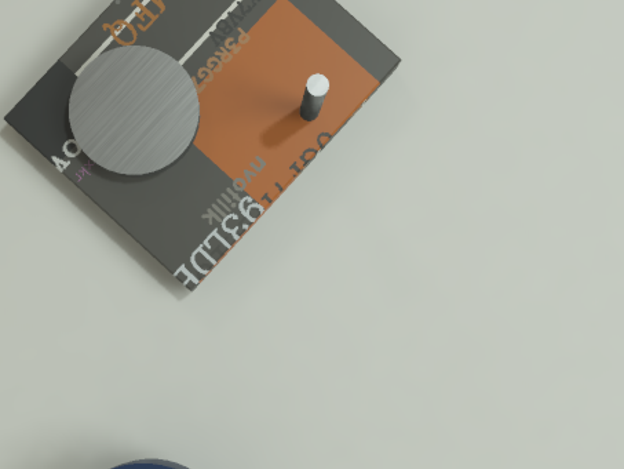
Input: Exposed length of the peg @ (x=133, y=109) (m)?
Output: ~0.006 m
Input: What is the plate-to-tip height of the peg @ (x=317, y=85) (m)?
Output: ~0.033 m
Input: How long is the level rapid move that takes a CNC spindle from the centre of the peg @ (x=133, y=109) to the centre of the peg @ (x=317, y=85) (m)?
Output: ~0.042 m
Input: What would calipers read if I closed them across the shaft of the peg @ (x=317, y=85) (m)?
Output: ~0.005 m
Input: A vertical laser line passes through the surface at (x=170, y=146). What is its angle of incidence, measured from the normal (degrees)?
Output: ~0°
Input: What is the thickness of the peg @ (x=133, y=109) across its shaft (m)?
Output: ~0.031 m
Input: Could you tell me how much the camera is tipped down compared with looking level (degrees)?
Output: ~85°
